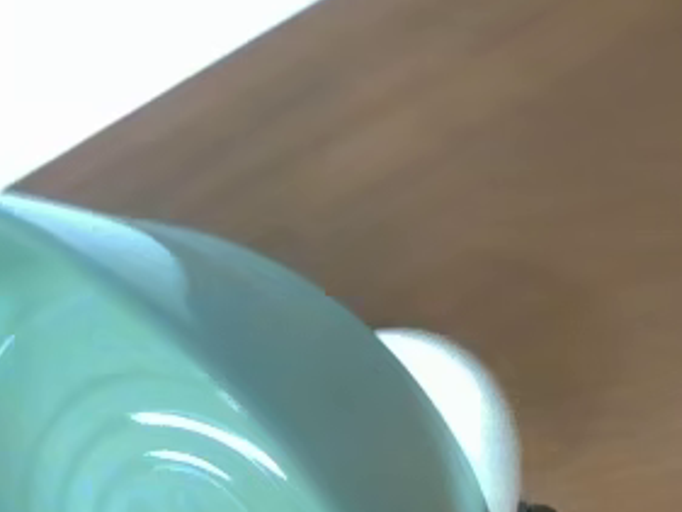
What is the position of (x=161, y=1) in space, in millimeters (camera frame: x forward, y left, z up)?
(499, 105, 153)

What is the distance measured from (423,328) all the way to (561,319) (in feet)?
0.230

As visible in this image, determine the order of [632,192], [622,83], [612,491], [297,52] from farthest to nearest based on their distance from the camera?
[297,52] > [622,83] > [632,192] > [612,491]

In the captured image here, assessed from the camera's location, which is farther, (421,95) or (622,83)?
(421,95)

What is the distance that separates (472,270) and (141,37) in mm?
269

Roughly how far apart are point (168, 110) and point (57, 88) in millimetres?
68

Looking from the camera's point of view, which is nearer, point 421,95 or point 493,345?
point 493,345

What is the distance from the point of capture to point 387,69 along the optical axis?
46.9 centimetres

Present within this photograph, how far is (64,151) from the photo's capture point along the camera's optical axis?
57.9cm

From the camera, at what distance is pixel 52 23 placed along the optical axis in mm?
498

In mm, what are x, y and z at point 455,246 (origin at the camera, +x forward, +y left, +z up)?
(398, -59, 5)

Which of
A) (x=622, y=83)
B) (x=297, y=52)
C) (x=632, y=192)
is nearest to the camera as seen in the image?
(x=632, y=192)

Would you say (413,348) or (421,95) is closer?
(413,348)

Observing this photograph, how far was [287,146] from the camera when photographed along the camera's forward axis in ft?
1.577

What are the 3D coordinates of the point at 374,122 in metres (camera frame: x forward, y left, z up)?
(0.456, -0.021, 0.077)

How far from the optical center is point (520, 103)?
1.357 feet

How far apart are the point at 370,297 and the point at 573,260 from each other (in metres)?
0.108

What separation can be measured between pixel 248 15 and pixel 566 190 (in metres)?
0.250

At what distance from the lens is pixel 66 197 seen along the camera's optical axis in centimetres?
55.7

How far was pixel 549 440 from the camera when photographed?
335 mm

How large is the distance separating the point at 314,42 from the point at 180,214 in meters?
0.135

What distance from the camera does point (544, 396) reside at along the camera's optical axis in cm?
34.3

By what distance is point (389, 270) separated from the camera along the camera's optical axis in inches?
16.18
